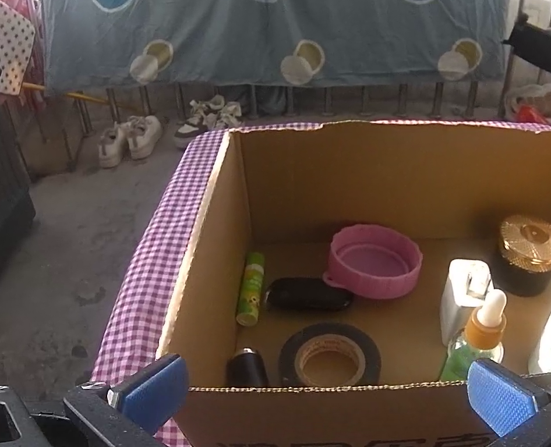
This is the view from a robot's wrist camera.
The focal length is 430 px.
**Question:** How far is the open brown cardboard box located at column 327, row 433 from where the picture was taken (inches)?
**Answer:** 6.5 in.

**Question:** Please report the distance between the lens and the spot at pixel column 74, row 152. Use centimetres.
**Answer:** 150.6 cm.

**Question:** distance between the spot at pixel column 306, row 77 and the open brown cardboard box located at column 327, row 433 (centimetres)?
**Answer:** 142.7 cm.

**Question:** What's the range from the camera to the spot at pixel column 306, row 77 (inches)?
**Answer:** 57.5 in.

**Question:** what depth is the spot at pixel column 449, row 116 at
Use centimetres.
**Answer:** 153.5 cm.

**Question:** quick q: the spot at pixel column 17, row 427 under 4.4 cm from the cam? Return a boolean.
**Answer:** False

